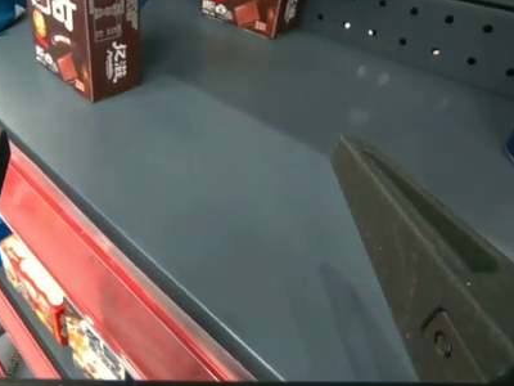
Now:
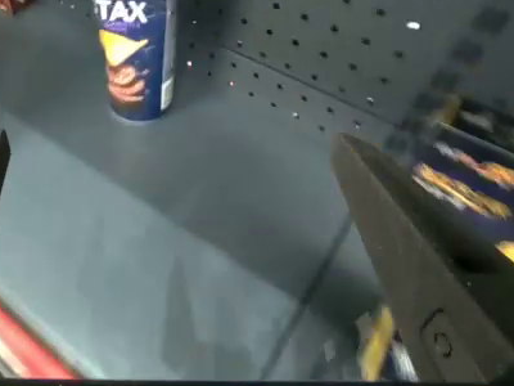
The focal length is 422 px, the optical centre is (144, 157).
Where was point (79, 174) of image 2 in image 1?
hidden
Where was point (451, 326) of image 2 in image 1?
on the gripper
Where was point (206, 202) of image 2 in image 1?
out of view
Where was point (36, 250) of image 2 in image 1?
hidden
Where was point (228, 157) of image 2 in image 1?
out of view
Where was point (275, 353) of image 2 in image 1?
out of view
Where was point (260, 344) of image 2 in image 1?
out of view
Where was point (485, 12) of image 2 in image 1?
out of view
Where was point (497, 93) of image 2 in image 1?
out of view
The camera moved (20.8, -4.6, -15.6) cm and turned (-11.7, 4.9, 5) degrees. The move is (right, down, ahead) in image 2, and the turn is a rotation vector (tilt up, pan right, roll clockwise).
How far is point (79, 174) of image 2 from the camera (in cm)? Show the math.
Match in image 1: hidden, so can't triangulate
Depth by eye ≈ 41.2 cm
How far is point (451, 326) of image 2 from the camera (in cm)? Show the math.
Match in image 1: it moves with the camera, so can't triangulate
Depth by eye ≈ 7.5 cm
